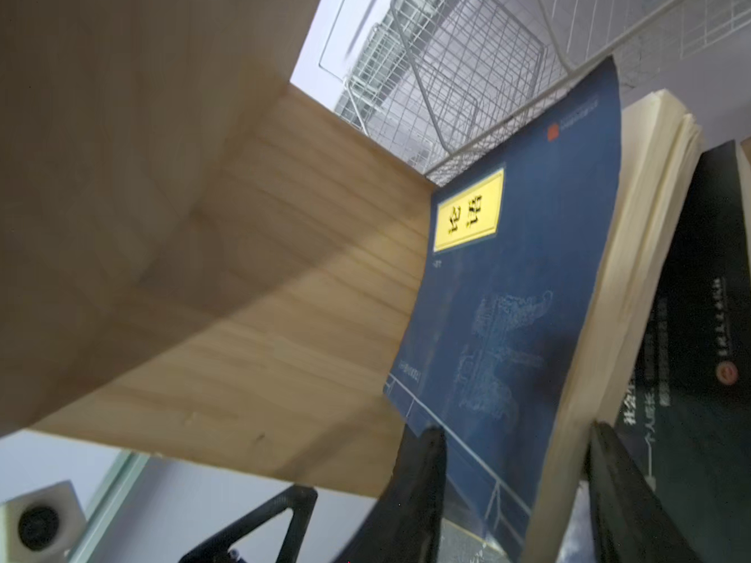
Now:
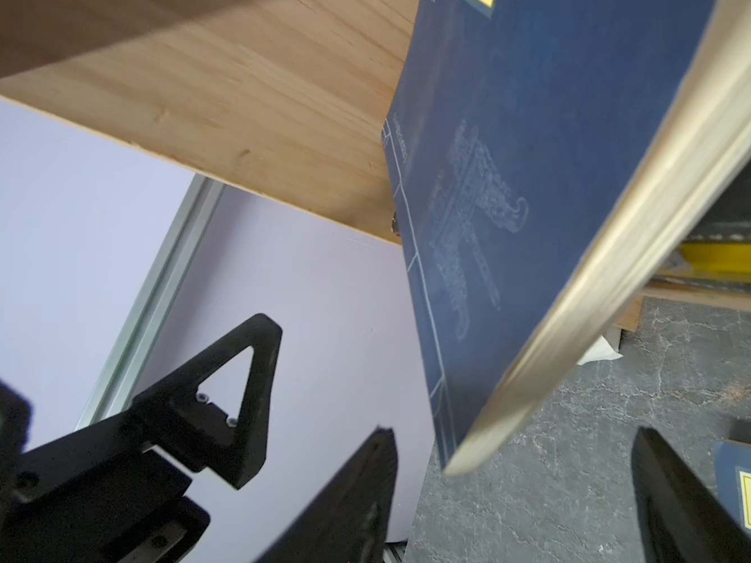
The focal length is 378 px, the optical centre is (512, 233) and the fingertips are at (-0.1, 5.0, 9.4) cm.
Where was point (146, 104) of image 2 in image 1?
[175, 410]
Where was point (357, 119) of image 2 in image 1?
[365, 378]
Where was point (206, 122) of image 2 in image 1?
[228, 416]
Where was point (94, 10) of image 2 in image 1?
[146, 330]
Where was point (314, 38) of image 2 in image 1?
[328, 308]
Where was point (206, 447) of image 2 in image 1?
out of view
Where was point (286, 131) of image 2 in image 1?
[296, 404]
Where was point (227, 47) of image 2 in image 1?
[255, 337]
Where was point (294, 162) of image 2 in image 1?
[300, 434]
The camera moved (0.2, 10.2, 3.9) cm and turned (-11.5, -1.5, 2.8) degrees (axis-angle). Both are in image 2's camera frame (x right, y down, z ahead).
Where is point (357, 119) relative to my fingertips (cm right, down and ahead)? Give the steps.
Same point in image 1: (365, 378)
Lens distortion: small, but non-square pixels can throw off triangulation
Depth by eye ≈ 21.7 cm
Right of the camera ≈ -8.9 cm
Down from the camera ≈ -6.2 cm
Offset = (right, down, depth) - fingertips = (-8.9, -6.2, 21.7) - (-0.1, 5.0, 9.4) = (-8.8, -11.2, 12.3) cm
If I closed now, would that point be between the fingertips? no
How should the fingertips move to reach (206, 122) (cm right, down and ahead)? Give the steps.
Same point in image 1: (228, 416)
Lens distortion: small, but non-square pixels can throw off triangulation
Depth by eye ≈ 17.7 cm
Right of the camera ≈ -14.4 cm
Down from the camera ≈ -4.9 cm
Offset = (right, down, depth) - fingertips = (-14.4, -4.9, 17.7) - (-0.1, 5.0, 9.4) = (-14.3, -9.9, 8.3) cm
If I closed now, would that point be between the fingertips? no
